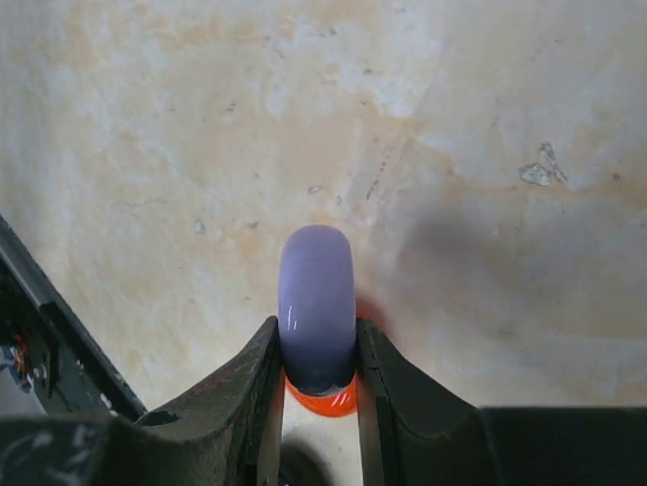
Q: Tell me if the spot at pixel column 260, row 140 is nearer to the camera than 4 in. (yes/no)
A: no
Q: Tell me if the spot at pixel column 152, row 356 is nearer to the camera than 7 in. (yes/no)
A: no
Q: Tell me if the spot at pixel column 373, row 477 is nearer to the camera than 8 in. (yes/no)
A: yes
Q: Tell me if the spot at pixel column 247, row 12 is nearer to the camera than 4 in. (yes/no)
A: no
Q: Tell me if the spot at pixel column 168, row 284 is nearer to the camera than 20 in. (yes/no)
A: yes
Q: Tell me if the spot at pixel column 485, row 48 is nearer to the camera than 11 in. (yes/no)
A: yes
